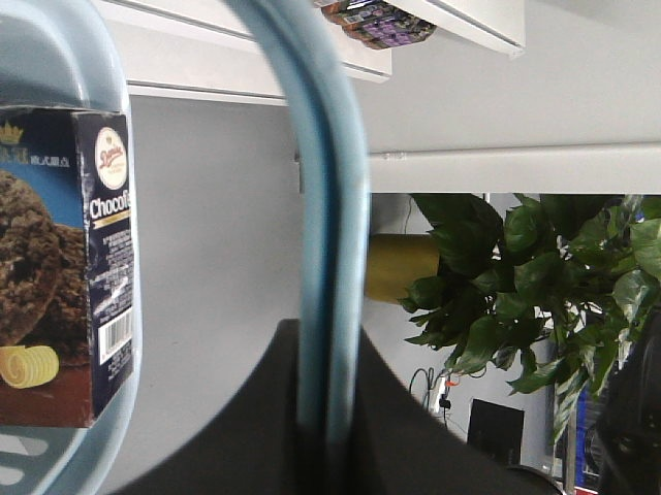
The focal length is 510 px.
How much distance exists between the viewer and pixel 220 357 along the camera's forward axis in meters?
1.34

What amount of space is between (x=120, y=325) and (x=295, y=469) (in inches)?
6.32

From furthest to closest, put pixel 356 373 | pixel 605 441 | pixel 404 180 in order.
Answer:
pixel 404 180
pixel 605 441
pixel 356 373

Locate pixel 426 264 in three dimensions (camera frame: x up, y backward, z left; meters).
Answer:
(-0.124, -1.761, -0.363)

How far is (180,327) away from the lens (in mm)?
1219

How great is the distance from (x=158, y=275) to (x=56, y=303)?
1.01 metres

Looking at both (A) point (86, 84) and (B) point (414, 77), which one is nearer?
(A) point (86, 84)

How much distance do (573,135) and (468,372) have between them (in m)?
0.81

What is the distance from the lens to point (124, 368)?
0.23m

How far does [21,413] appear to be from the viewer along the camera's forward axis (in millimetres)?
201

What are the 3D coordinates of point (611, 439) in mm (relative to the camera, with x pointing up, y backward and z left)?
(-127, -310, -175)

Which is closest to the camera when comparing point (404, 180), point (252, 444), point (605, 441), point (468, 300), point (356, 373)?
point (252, 444)

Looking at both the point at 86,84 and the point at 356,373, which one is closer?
the point at 356,373

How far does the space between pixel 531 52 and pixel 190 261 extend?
3.076ft

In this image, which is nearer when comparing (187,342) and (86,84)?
(86,84)

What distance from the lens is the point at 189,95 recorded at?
101.6 centimetres

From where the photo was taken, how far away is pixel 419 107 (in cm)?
135.4

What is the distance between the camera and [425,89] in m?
1.34

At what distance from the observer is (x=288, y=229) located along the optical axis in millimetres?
1565

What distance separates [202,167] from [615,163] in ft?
3.10

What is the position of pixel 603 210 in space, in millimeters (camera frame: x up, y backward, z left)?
(51, -1459, -800)

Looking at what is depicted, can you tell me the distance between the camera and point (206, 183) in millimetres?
1270

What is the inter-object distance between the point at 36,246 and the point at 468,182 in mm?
1239
